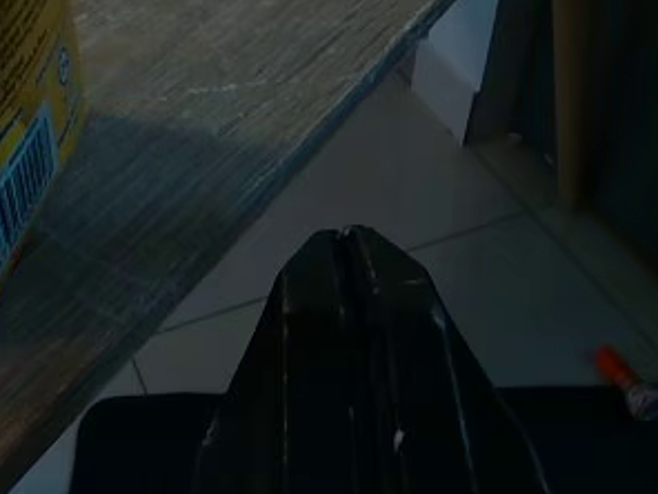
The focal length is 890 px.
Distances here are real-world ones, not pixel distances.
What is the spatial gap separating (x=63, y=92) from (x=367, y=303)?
0.105 metres

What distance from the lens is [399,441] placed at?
7.3 cm

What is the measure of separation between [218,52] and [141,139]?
0.039 m

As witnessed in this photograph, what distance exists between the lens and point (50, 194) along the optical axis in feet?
0.604

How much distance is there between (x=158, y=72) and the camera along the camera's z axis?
0.217 metres

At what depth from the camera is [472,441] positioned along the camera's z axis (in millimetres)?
74

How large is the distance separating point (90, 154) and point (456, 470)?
0.144 meters

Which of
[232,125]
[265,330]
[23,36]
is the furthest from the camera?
[232,125]

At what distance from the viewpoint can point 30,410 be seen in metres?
0.148

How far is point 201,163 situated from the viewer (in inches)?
7.69

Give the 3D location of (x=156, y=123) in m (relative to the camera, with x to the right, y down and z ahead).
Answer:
(-0.041, -0.029, 0.203)

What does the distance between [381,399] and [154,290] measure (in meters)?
0.101

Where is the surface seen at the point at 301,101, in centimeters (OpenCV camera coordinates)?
(-0.7, -3.6, 21.4)

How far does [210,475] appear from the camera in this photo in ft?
0.260

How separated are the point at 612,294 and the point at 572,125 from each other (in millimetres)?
218

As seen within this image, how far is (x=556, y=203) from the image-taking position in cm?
122.6

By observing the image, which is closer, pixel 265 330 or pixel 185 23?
pixel 265 330

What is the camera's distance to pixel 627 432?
988mm

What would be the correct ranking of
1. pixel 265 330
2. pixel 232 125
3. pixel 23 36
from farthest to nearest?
pixel 232 125, pixel 23 36, pixel 265 330

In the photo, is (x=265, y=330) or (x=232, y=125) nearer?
(x=265, y=330)

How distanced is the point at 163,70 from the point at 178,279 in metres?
0.069

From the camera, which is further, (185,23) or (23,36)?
(185,23)

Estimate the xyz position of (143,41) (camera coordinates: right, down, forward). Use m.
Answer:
(-0.049, -0.055, 0.225)
